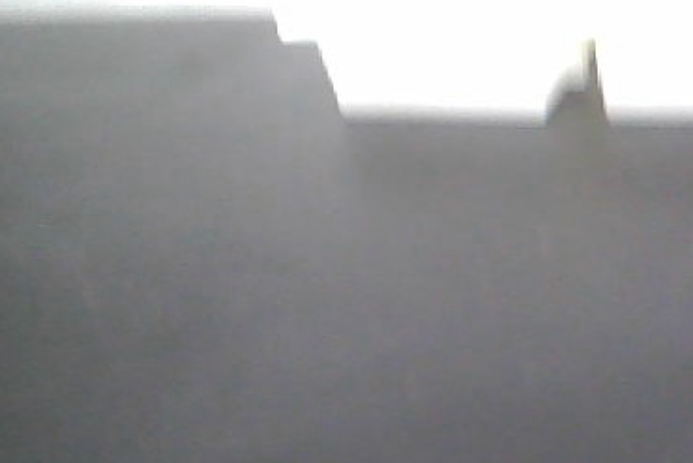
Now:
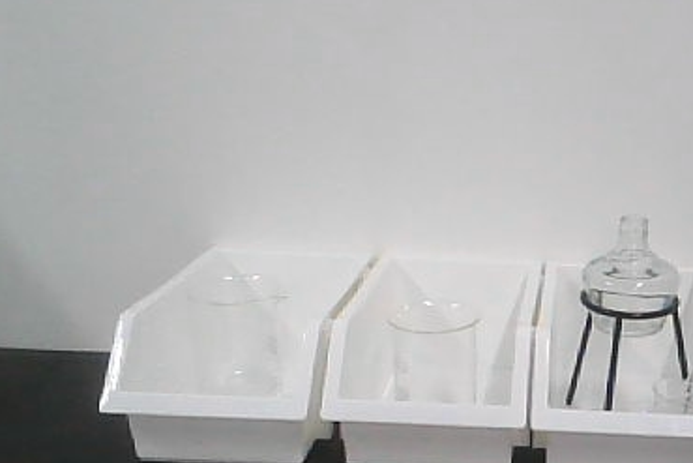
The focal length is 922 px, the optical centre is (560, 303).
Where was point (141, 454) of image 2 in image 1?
[347, 115]
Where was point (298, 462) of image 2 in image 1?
[540, 120]
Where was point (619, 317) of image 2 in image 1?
out of view
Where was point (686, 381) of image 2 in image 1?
out of view
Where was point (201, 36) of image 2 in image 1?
out of view
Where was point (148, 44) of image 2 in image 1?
out of view
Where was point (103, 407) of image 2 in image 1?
[286, 34]
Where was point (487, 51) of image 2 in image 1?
out of view
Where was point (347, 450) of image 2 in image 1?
[605, 95]
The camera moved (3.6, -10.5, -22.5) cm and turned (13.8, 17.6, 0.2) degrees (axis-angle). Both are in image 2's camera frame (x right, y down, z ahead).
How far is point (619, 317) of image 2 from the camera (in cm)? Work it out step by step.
Same point in image 1: out of view, so can't triangulate
Estimated depth ≈ 71.4 cm
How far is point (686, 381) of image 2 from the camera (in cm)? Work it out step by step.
Same point in image 1: out of view, so can't triangulate
Estimated depth ≈ 77.4 cm
